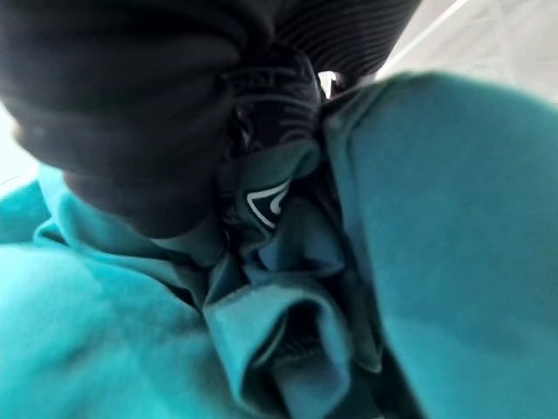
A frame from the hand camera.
Please compute the straight-line distance between the spot at pixel (280, 18) and the spot at pixel (479, 396). Give it in cm. Use a full sentence.

Between the spot at pixel (280, 18) and the spot at pixel (479, 396), the distance is 13.2 cm.

Give me the range from the camera to the spot at pixel (352, 182). Give it in cm. Use a full sentence.

Judging by eye, the spot at pixel (352, 182) is 9.8 cm from the camera.

The spot at pixel (534, 291) is how far from the camera, in cm? Use a full sentence.

The spot at pixel (534, 291) sits 7.9 cm from the camera.

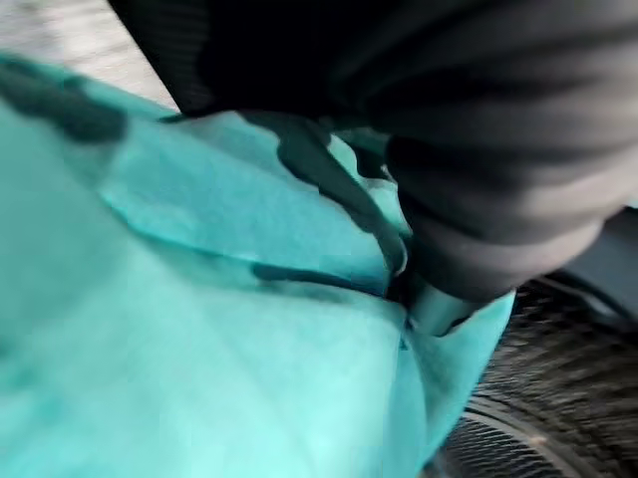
Please compute the straight-line distance between the spot at pixel (86, 322) and the spot at pixel (399, 71). Give it in cm. Use a full sentence.

Between the spot at pixel (86, 322) and the spot at pixel (399, 71), the distance is 7.8 cm.

Give me the range from the camera to the spot at pixel (505, 291). Give it in cm. Use a full sentence.

Judging by eye, the spot at pixel (505, 291) is 8.6 cm from the camera.

The spot at pixel (100, 106) is how far from the camera, in cm? Use a full sentence.

The spot at pixel (100, 106) sits 8.1 cm from the camera.

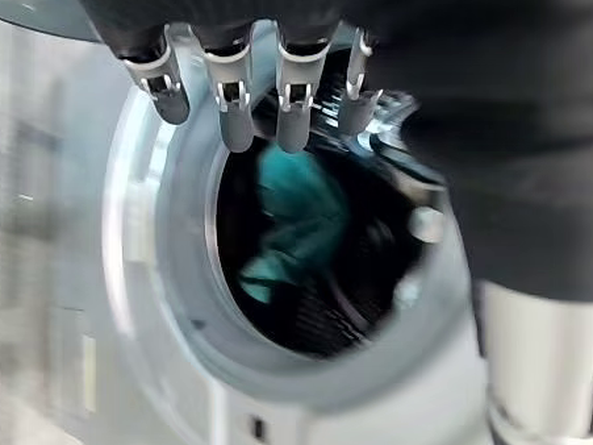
Please compute the straight-line distance between the spot at pixel (391, 383) and the spot at pixel (45, 46). Give it in cm. Use a full sentence.

Between the spot at pixel (391, 383) and the spot at pixel (45, 46), the distance is 63.8 cm.

Give me the range from the camera to the spot at pixel (69, 162). Give it in cm. Use a full sentence.

Judging by eye, the spot at pixel (69, 162) is 56.6 cm from the camera.

The spot at pixel (417, 308) is how far from the camera, in cm? Use a full sentence.

The spot at pixel (417, 308) sits 28.4 cm from the camera.

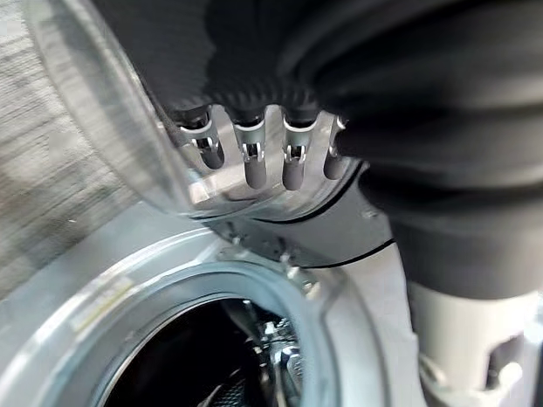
Please compute the straight-line distance between the spot at pixel (97, 101) and the spot at pixel (54, 318). Give it in cm. Use a full sentence.

Between the spot at pixel (97, 101) and the spot at pixel (54, 318), the distance is 34.0 cm.

Give me the range from the camera to the spot at pixel (210, 149). Give it in cm. Use a full sentence.

Judging by eye, the spot at pixel (210, 149) is 15.6 cm from the camera.

The spot at pixel (434, 301) is how far from the camera, in cm? Use a full sentence.

The spot at pixel (434, 301) sits 7.5 cm from the camera.

